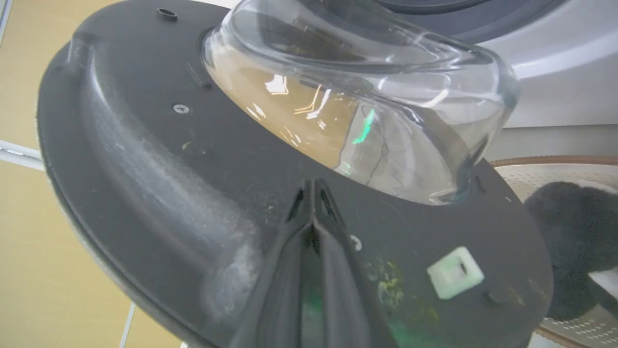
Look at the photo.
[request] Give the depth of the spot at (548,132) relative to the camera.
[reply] Its depth is about 43.5 cm.
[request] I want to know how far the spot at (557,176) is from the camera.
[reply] About 33.3 cm.
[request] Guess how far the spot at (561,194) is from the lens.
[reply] I'd estimate 32.6 cm.
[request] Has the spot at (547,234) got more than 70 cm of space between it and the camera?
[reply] no
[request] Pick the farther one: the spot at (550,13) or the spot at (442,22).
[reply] The spot at (442,22), it's more distant.
